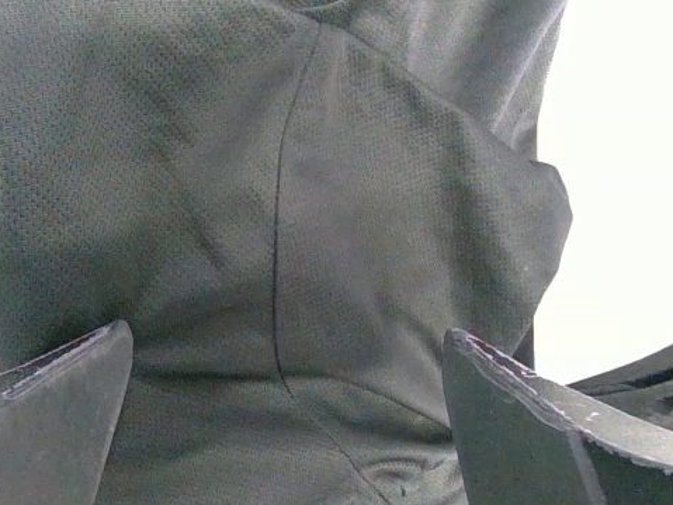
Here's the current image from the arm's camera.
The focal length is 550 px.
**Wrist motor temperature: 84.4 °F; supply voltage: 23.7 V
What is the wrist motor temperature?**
84.4 °F

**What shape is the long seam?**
A gently curved line

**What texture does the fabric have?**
A fine, dotted mesh-like weave

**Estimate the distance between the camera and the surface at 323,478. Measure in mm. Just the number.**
191

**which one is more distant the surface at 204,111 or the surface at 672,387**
surface at 672,387

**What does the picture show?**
A close-up of dark grey fabric with a seam running down it, with two gripper fingers at the lower edges and a bright white area on the right.

